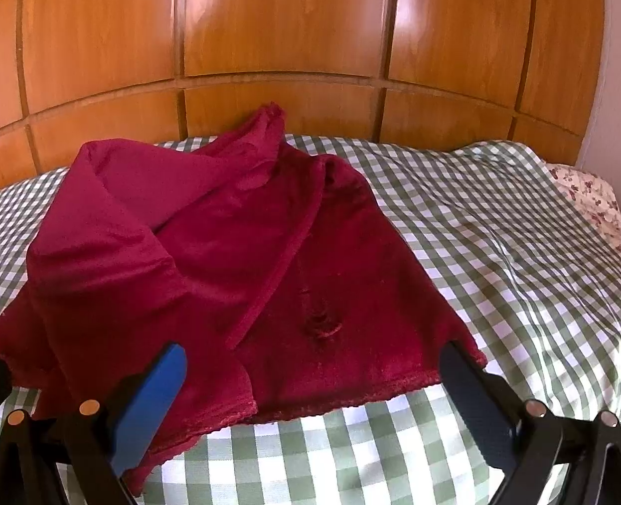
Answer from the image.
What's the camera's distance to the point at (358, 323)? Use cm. ~21.8 cm
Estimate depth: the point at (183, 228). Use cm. ~28.0 cm
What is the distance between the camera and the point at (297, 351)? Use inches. ~7.8 in
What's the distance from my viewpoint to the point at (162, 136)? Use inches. ~20.6 in
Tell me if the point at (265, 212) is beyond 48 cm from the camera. no
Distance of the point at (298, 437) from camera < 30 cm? yes
